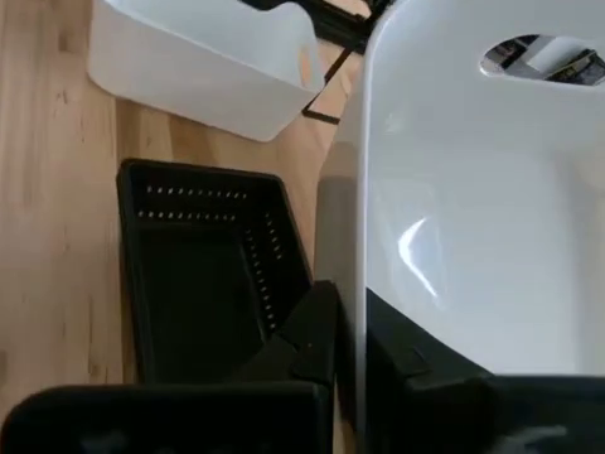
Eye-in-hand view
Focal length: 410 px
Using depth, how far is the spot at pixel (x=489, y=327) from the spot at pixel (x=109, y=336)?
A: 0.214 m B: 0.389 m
A
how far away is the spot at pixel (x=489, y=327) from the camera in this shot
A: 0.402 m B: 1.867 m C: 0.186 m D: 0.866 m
C
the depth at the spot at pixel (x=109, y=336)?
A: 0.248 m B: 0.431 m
A
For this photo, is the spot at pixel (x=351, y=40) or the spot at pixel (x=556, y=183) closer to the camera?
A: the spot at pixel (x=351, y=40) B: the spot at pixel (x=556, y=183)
B
